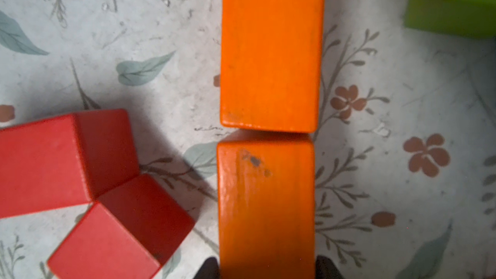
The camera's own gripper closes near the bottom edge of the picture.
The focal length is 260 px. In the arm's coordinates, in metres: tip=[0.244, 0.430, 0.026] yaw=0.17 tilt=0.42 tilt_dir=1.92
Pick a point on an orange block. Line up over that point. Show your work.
Orange block: pixel (265, 210)
Where the gripper would land: (271, 273)
Offset right in the picture ≈ 0.000 m
Offset up in the picture ≈ 0.027 m
Picture right, in the arm's axes = (cos(yaw), sin(yaw)) = (cos(0.17), sin(0.17)) = (0.986, 0.169)
Picture up, in the arm's axes = (-sin(yaw), cos(yaw)) = (-0.169, 0.986)
Move = offset right × picture right + offset up × picture up = 0.000 × (0.986, 0.169) + 0.027 × (-0.169, 0.986) = (-0.005, 0.027) m
New position = tip + move = (0.244, 0.430) + (-0.005, 0.027) = (0.239, 0.457) m
Distance to move = √((-0.005)² + 0.027²) = 0.027 m
Lined up already (within 0.02 m)? 0.027 ≥ 0.02, so no
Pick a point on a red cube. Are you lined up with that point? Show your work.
Red cube: pixel (107, 267)
Where the gripper would land: (271, 273)
Offset right in the picture ≈ -0.053 m
Offset up in the picture ≈ 0.007 m
Picture right, in the arm's axes = (cos(yaw), sin(yaw)) = (cos(0.17), sin(0.17)) = (0.986, 0.169)
Picture up, in the arm's axes = (-sin(yaw), cos(yaw)) = (-0.169, 0.986)
Move = offset right × picture right + offset up × picture up = -0.053 × (0.986, 0.169) + 0.007 × (-0.169, 0.986) = (-0.053, -0.002) m
New position = tip + move = (0.244, 0.430) + (-0.053, -0.002) = (0.191, 0.428) m
Distance to move = √((-0.053)² + (-0.002)²) = 0.053 m
Lined up (within 0.02 m)? 0.053 ≥ 0.02, so no
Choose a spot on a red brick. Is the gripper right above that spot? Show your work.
Red brick: pixel (10, 170)
Where the gripper would land: (271, 273)
Offset right in the picture ≈ -0.085 m
Offset up in the picture ≈ 0.036 m
Picture right, in the arm's axes = (cos(yaw), sin(yaw)) = (cos(0.17), sin(0.17)) = (0.986, 0.169)
Picture up, in the arm's axes = (-sin(yaw), cos(yaw)) = (-0.169, 0.986)
Move = offset right × picture right + offset up × picture up = -0.085 × (0.986, 0.169) + 0.036 × (-0.169, 0.986) = (-0.090, 0.021) m
New position = tip + move = (0.244, 0.430) + (-0.090, 0.021) = (0.154, 0.451) m
Distance to move = √((-0.090)² + 0.021²) = 0.092 m
Lined up (within 0.02 m)? 0.092 ≥ 0.02, so no
